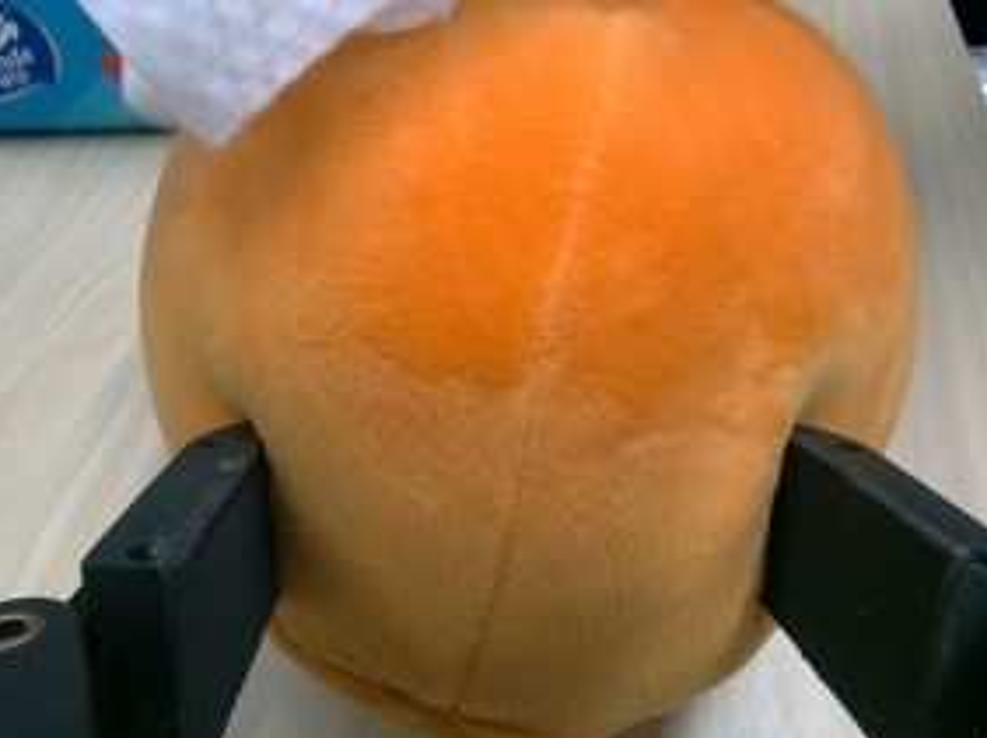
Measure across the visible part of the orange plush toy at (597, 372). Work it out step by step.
Real size ~ 10.0 cm
Opposite edges: (148, 372), (908, 372)
Apparent size = 908 - 148 = 760 px
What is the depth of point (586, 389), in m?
0.073
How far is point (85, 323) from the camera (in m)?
0.205
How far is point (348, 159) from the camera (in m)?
0.079
